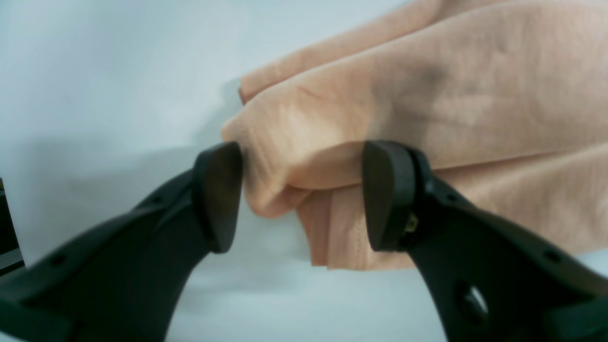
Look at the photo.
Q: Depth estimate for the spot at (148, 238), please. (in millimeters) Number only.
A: 66
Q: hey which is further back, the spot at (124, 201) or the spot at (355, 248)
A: spot at (124, 201)
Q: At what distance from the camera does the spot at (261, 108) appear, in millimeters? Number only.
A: 115
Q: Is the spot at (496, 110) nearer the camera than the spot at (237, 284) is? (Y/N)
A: Y
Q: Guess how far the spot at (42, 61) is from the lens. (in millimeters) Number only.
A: 179
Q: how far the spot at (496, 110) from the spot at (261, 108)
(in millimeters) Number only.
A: 103
